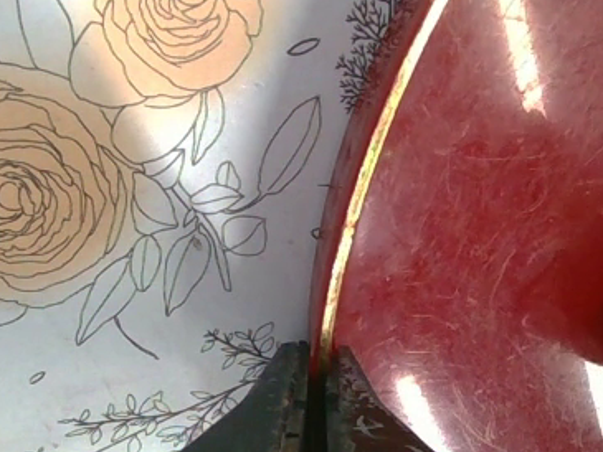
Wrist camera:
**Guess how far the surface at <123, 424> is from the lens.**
Around 145mm

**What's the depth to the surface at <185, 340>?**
Around 143mm

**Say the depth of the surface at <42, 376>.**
Around 135mm

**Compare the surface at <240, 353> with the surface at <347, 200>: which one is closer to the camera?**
The surface at <347, 200>

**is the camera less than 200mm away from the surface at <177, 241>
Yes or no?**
Yes

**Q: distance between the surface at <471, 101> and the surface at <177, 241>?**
Around 61mm

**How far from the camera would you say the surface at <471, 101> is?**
Around 135mm

